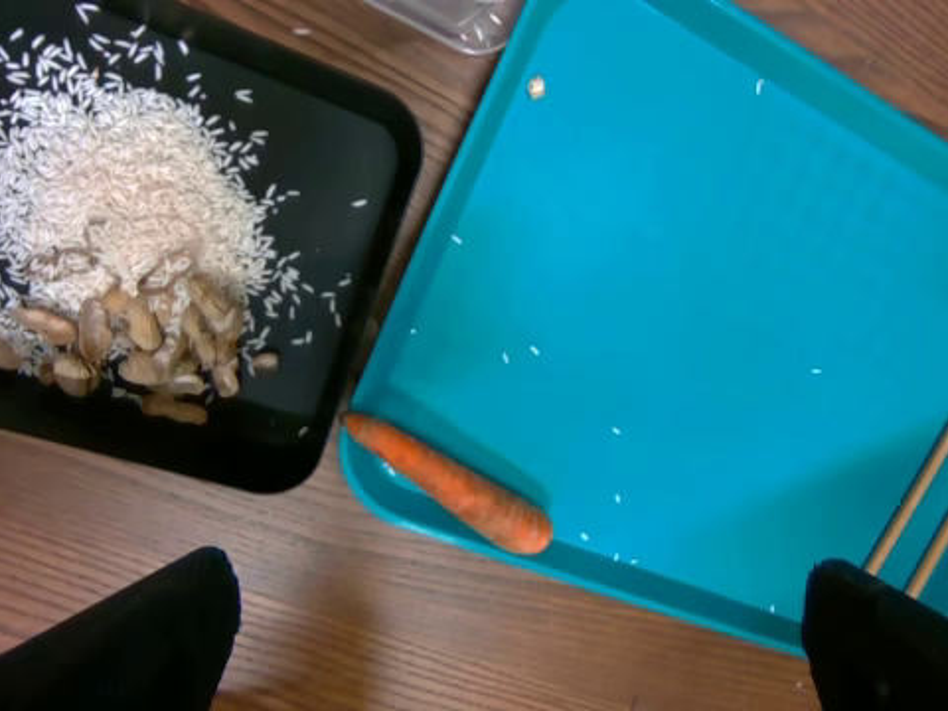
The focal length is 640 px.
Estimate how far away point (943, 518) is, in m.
0.414
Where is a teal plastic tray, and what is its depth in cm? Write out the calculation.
Pixel: (721, 269)
Opposite edges: (628, 599), (860, 88)
Size in pixels = √((860 - 628)² + (599 - 88)²) = 561 px
Physical size ≈ 30.1 cm
Distance = focal length × physical size / size in pixels = 640 × 30.1 / 561 = 34.3 cm
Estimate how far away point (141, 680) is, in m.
0.073
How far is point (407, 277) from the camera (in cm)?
30.2
